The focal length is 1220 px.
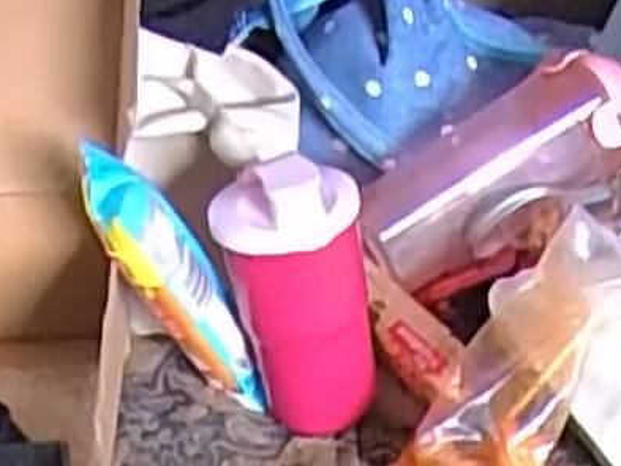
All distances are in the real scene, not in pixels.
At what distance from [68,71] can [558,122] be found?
298 millimetres

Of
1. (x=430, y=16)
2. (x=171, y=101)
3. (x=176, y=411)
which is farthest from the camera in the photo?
(x=430, y=16)

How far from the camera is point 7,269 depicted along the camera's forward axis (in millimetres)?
684

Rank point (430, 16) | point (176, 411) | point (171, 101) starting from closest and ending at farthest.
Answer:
point (176, 411) → point (171, 101) → point (430, 16)

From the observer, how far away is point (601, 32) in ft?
2.80

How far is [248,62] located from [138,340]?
20.8cm

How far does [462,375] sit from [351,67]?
0.28 m

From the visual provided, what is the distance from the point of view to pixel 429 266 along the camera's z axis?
0.75 m

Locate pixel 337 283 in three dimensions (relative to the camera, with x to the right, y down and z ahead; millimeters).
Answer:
(14, 26, 623)

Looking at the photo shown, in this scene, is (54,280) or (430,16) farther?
(430,16)

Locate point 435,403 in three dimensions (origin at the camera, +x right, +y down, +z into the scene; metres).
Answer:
(0.065, 0.088, 0.630)

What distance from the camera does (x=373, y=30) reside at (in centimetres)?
84.8

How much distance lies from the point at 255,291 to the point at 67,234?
0.369 ft

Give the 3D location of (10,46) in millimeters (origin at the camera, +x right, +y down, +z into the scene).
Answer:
(-174, -108, 722)

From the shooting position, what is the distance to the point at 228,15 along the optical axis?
2.612ft

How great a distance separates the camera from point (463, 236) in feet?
2.42

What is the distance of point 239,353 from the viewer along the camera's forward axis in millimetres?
671

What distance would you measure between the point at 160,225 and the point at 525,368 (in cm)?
19.7

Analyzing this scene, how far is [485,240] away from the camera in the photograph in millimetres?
738

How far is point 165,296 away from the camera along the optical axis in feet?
2.01

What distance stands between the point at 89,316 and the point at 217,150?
0.427ft

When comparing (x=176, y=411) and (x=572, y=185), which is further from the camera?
(x=572, y=185)
